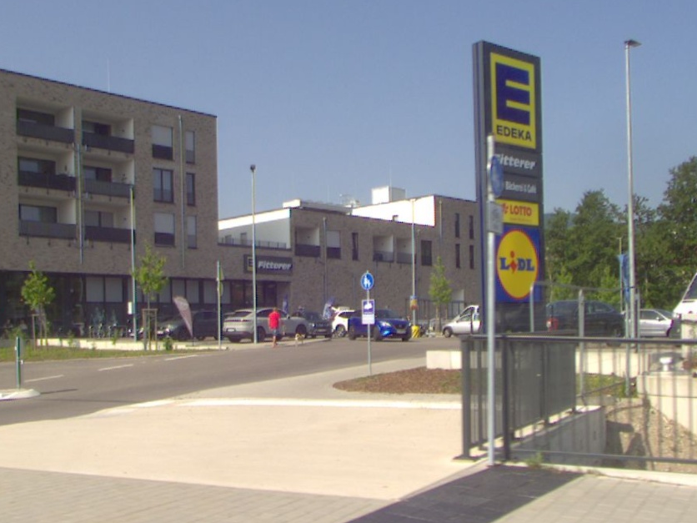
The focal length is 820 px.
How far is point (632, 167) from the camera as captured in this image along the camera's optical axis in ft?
75.1

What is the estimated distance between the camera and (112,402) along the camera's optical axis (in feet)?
64.7

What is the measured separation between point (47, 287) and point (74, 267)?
34.5ft

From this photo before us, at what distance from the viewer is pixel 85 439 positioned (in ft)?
37.9

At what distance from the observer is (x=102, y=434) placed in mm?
12085

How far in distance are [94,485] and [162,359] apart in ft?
85.3

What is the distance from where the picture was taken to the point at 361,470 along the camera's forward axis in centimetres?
847

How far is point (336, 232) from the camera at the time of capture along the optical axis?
73.8 m

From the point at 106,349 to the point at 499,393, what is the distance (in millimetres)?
35500

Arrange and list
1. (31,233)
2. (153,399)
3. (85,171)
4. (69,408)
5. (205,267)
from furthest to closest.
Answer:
(205,267), (85,171), (31,233), (153,399), (69,408)

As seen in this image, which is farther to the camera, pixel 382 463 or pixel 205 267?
pixel 205 267

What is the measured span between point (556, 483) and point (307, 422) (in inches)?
237

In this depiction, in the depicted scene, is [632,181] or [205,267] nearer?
[632,181]

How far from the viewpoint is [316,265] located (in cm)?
7156

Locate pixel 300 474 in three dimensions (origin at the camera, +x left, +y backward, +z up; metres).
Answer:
(0.50, -8.29, -2.11)

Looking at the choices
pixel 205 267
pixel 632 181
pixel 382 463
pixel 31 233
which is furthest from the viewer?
pixel 205 267

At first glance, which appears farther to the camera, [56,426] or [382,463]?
[56,426]

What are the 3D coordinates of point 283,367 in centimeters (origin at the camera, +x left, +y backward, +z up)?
(223, -2736, -345)

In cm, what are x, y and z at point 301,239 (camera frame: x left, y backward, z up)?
(433, -7361, 183)

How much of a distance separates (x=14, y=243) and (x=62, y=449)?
1739 inches

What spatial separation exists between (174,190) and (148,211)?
288 cm

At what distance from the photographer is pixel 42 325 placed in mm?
43183

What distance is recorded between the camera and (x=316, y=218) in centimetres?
7196
